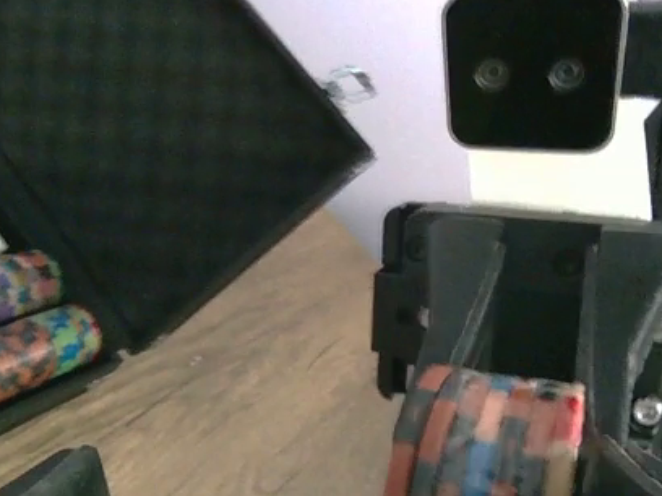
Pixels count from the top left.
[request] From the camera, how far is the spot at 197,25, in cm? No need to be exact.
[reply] 41 cm
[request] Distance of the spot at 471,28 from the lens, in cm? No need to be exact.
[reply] 16 cm
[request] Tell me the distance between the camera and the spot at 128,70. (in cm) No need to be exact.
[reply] 42 cm
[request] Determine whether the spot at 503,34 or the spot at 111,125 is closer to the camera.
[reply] The spot at 503,34
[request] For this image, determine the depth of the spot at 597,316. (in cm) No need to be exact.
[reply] 13 cm
